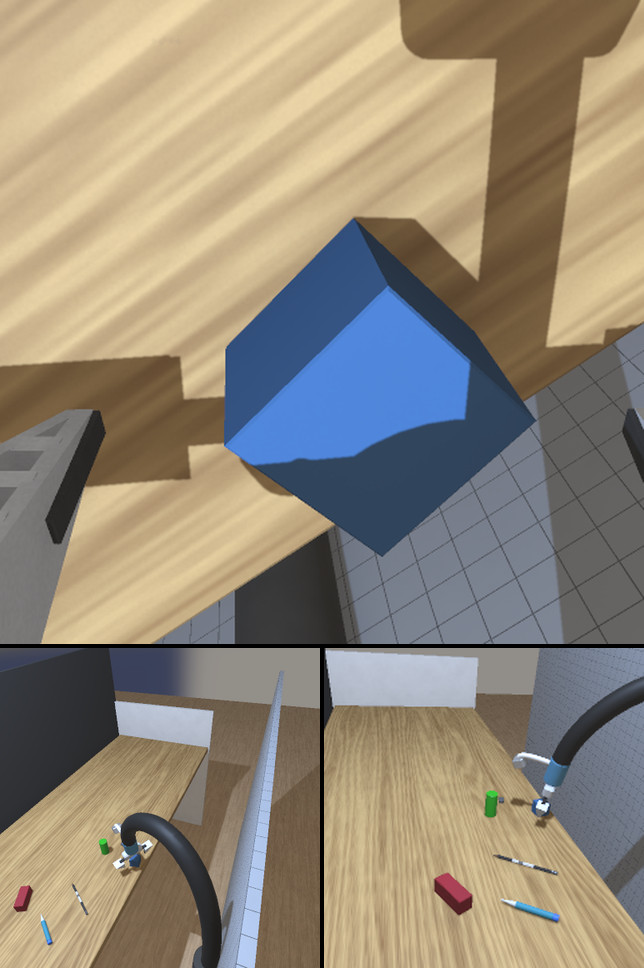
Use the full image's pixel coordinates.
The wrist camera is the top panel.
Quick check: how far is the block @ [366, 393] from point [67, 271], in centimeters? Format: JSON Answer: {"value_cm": 6.1}
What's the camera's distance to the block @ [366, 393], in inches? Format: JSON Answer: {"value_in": 4.5}
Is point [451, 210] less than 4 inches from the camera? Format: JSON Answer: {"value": false}
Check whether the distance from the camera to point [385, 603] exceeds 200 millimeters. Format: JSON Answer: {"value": true}
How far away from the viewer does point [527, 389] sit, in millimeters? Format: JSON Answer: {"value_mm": 159}
